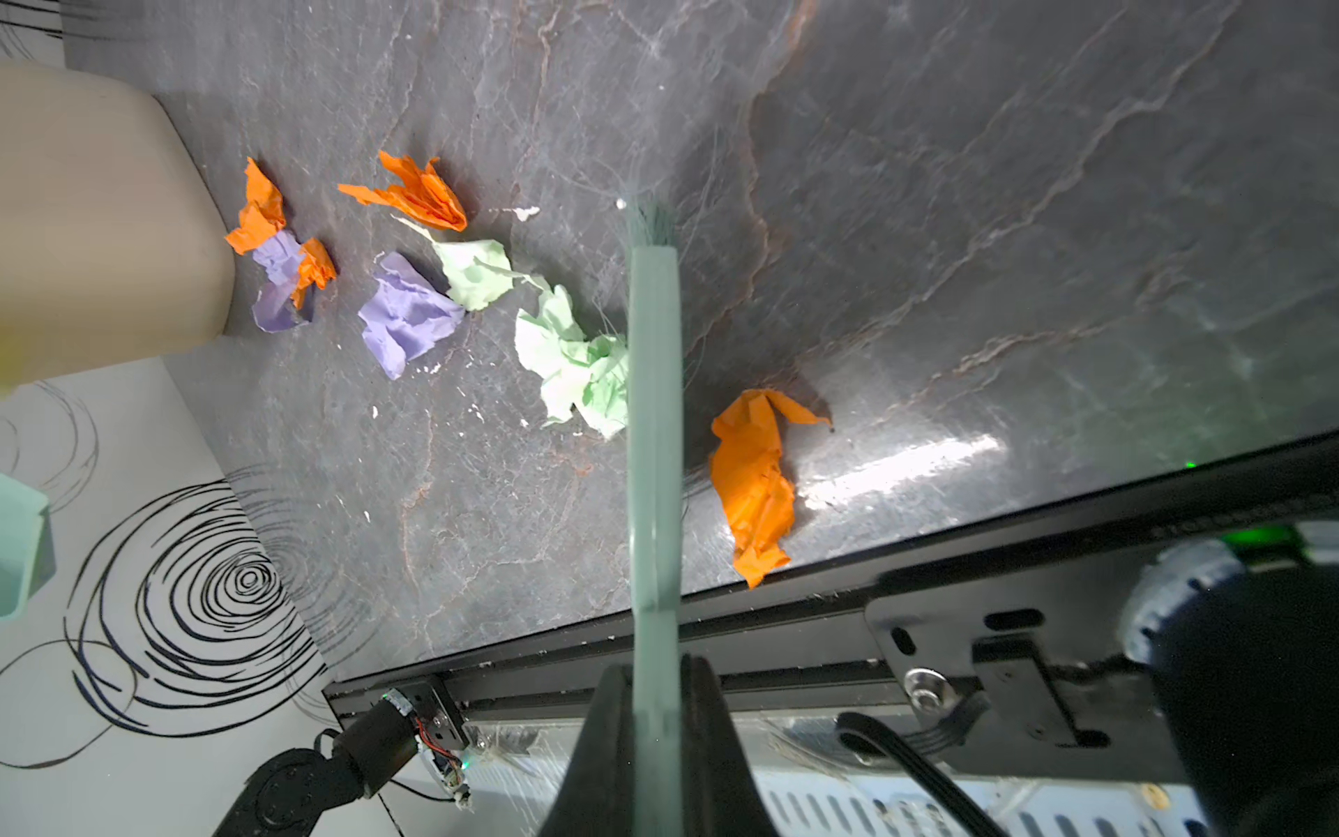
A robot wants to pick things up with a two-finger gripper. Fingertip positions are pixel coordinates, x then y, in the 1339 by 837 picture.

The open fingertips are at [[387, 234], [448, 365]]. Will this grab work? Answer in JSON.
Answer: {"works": true}

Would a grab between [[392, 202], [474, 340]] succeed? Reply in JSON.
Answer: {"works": false, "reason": "slips"}

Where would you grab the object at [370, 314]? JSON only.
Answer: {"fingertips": [[378, 248], [441, 372]]}

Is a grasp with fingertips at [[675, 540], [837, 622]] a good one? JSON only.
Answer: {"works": false, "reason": "slips"}

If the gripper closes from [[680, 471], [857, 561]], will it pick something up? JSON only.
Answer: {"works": true}

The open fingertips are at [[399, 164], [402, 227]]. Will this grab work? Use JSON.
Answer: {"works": true}

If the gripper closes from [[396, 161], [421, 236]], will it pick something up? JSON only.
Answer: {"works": true}

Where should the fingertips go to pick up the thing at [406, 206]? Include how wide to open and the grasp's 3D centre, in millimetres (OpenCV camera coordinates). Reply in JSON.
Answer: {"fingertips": [[392, 227], [434, 141]], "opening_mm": 62, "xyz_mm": [-128, -114, 247]}

